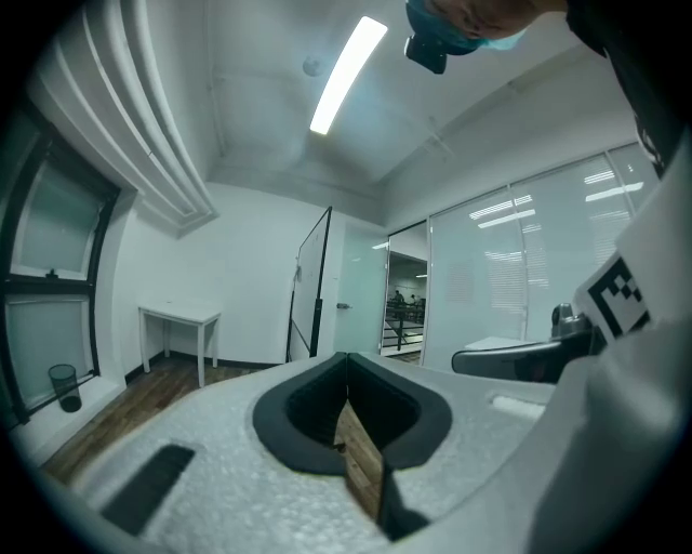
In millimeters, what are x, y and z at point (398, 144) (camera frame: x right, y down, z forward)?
(858, -2167, 2225)

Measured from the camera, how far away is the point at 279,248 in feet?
7.365

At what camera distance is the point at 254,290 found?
6.765ft

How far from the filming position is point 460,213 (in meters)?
1.791

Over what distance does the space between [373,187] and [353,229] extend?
1.204 meters

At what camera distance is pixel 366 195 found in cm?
305.1

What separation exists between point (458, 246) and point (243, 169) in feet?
11.125

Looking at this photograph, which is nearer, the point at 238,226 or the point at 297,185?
the point at 238,226

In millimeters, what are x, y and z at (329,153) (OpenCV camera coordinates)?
(-310, -2158, 2496)

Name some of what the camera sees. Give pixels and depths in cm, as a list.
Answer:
- dark-framed whiteboard (315, 285): 97.0 cm

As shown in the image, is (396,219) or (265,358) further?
(396,219)

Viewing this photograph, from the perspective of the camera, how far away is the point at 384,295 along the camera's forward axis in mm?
2898

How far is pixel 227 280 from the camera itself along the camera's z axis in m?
1.921

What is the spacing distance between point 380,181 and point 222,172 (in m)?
2.969

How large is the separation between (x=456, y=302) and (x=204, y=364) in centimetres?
337.7

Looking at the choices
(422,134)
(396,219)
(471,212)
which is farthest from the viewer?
(396,219)

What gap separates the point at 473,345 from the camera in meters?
1.057

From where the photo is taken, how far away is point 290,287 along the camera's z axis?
2.262 meters
